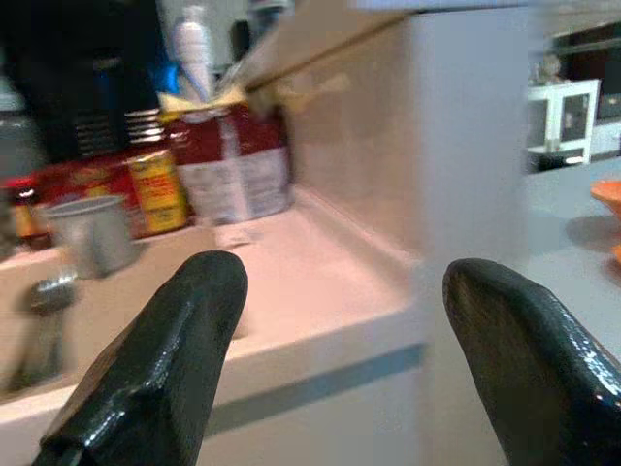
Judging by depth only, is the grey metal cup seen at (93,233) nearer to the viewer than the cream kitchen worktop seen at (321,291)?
no

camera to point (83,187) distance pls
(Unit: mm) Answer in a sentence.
Along the camera's viewing axis, point (83,187) is 522 millimetres out.

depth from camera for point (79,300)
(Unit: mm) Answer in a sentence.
From where the picture was taken, point (79,300) is about 378 millimetres away.

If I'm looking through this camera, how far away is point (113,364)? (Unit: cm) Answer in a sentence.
Looking through the camera, point (113,364) is about 6.0 centimetres away.

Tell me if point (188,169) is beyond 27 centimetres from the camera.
yes

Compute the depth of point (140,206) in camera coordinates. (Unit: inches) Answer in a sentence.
Relative to the camera, point (140,206) sits at a depth of 21.3 inches.

